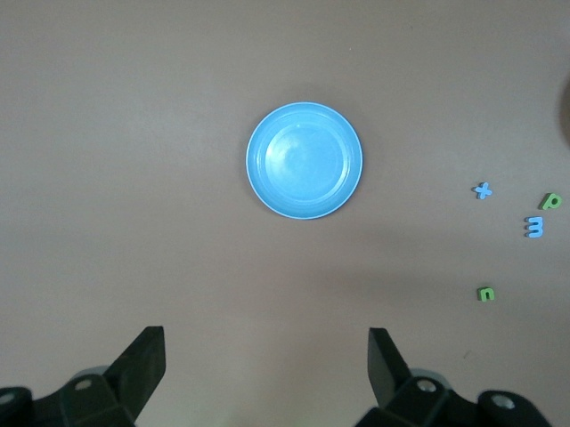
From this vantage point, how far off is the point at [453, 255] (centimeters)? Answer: The depth of the point at [453, 255] is 62.8 centimeters.
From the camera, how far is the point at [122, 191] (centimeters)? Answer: The z-distance from the camera to the point at [122, 191] is 63.1 centimeters.
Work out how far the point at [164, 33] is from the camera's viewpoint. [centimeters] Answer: The camera is separated from the point at [164, 33] by 59.5 centimeters.
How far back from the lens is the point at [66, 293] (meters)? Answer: The range from the camera to the point at [66, 293] is 0.658 meters.
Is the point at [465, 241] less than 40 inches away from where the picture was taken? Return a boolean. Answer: true
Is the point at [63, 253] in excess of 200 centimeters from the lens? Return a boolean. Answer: false
